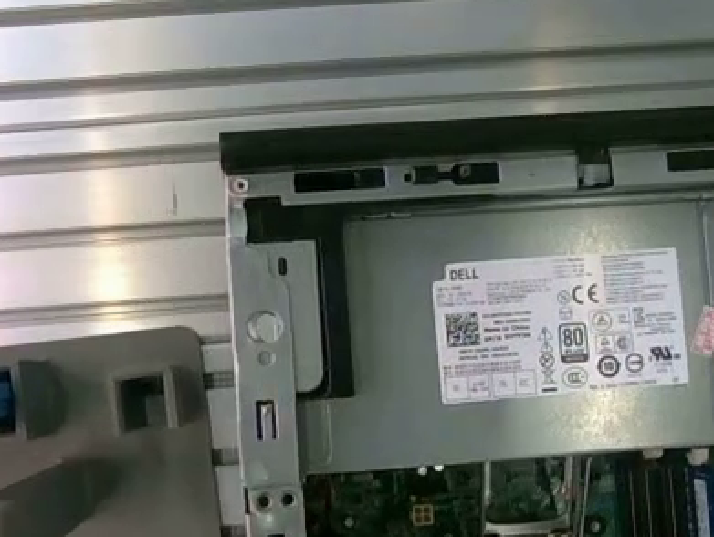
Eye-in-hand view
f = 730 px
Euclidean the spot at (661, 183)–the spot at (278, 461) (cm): 14.1
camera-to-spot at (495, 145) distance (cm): 22.2
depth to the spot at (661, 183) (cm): 22.9
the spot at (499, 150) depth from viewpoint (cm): 22.3
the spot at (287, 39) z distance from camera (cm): 39.8
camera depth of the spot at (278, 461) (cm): 20.0
